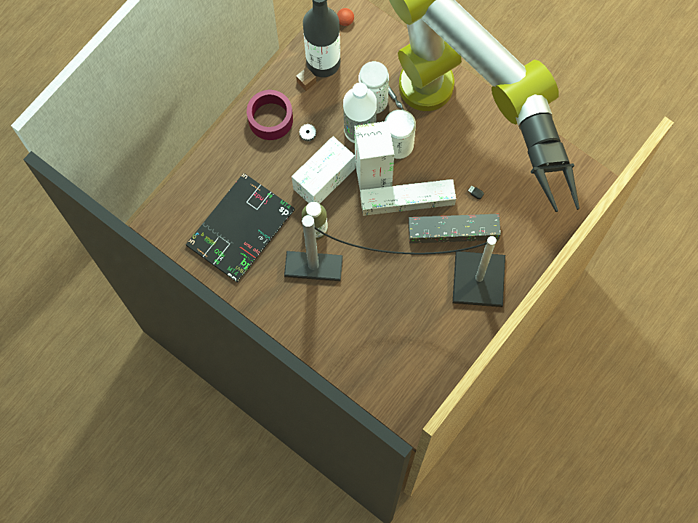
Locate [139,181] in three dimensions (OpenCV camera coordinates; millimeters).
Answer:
(-546, -207, 3298)

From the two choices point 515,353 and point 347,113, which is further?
point 515,353

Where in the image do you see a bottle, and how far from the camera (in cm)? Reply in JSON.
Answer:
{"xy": [358, 109], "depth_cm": 260.0}

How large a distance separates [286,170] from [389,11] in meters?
1.01

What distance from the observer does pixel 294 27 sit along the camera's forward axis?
3.56 m

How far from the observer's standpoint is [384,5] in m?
3.58

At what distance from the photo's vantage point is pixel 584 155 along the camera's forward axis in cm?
274.3

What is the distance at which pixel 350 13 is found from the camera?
2.81 metres

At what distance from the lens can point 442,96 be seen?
2747 mm

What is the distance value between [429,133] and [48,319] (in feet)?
3.93

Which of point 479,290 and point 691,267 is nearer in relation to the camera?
point 479,290

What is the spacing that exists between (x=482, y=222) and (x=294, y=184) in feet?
1.33

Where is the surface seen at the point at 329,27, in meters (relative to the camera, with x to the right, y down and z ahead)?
(-0.040, -0.482, 2.607)

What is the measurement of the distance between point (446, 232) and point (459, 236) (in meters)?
0.03

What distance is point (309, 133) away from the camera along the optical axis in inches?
108.22

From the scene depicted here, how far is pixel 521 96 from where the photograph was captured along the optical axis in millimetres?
2486

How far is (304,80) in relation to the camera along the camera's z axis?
2.77 meters

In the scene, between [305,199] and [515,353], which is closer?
[305,199]
